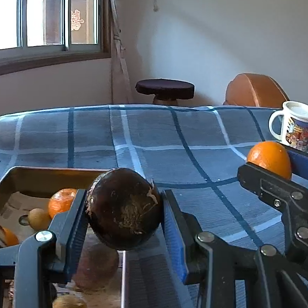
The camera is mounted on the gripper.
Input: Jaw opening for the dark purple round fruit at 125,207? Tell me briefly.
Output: About 4.0 cm across.
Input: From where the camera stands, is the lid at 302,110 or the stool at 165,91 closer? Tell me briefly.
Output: Going with the lid.
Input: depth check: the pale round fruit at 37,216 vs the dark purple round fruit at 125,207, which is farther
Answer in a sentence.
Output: The pale round fruit sits farther back.
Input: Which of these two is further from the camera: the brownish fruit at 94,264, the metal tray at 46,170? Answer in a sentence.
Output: The metal tray, it's more distant.
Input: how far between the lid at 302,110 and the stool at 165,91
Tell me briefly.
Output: Around 173.8 cm, point to point.
